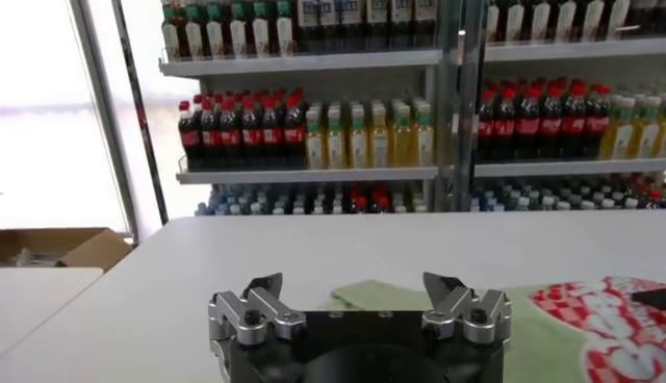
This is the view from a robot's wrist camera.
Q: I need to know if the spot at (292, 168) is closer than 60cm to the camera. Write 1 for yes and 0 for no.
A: 0
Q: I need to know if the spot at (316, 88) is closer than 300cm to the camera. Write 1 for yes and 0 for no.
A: 1
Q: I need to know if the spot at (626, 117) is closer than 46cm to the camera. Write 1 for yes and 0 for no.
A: 0
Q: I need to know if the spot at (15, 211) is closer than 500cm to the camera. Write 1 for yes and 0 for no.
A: 1
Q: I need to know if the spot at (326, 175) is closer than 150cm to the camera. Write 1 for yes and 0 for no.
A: 1
